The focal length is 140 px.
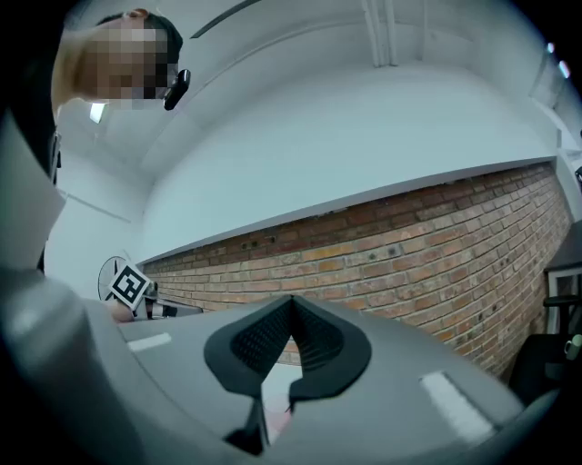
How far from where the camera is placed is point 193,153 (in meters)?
1.298

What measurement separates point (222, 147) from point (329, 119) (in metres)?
0.894

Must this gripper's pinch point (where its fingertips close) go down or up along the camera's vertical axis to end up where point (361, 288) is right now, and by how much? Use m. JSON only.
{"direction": "down", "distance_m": 0.182}

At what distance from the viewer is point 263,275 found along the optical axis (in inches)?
26.74

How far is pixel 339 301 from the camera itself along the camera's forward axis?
0.512m

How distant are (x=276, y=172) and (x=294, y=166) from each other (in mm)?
93

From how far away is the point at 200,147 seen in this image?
1.253m

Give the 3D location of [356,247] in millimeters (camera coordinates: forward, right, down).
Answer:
(553, 269, 73)

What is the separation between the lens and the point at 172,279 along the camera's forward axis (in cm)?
102.2

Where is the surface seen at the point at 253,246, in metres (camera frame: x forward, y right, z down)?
(0.754, -0.224, 0.092)

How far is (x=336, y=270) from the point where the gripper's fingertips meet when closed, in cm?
50.5

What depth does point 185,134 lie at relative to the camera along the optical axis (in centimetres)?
147.5

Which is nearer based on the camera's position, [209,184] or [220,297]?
[220,297]

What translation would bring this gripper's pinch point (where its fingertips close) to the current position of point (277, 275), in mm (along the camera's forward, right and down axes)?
(543, -67, 169)

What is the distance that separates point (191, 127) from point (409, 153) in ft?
7.998

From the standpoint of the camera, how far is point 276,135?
75.9 centimetres

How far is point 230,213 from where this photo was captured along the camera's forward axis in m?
0.697

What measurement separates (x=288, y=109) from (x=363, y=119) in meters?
0.569

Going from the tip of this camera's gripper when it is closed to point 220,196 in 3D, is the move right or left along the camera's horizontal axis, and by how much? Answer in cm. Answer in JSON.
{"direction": "left", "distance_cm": 44.3}

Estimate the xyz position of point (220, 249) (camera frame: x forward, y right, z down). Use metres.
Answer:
(0.853, -0.485, 0.127)

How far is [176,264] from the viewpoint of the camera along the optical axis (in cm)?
104.3

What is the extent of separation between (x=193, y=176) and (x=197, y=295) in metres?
1.037

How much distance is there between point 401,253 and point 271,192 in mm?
632

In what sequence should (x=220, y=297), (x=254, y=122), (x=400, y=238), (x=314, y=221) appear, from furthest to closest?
(x=254, y=122)
(x=220, y=297)
(x=314, y=221)
(x=400, y=238)

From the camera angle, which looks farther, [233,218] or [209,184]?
[209,184]

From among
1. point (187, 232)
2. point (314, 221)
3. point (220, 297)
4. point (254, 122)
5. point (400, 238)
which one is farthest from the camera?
point (254, 122)

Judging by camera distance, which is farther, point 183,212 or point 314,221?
point 183,212
